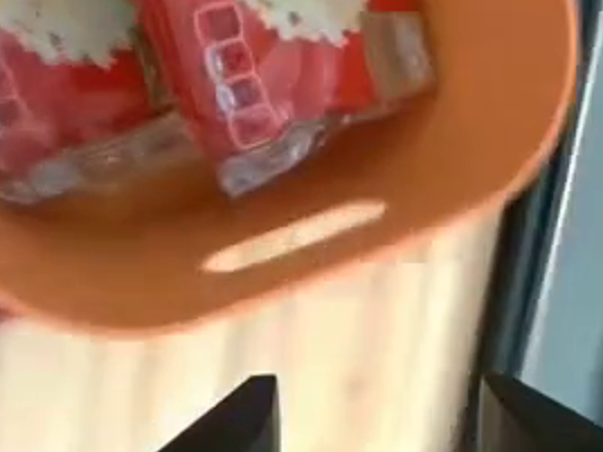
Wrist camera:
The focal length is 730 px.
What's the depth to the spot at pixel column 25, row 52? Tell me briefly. 0.221 m, roughly.
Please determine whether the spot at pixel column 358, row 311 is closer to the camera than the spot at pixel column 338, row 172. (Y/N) N
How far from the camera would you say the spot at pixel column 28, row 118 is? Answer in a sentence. The depth is 0.223 m.
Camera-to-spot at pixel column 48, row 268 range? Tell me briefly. Looks like 0.196 m.
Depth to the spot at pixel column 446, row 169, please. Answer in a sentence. That's 0.237 m.
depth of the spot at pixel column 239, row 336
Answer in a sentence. Its depth is about 0.315 m.
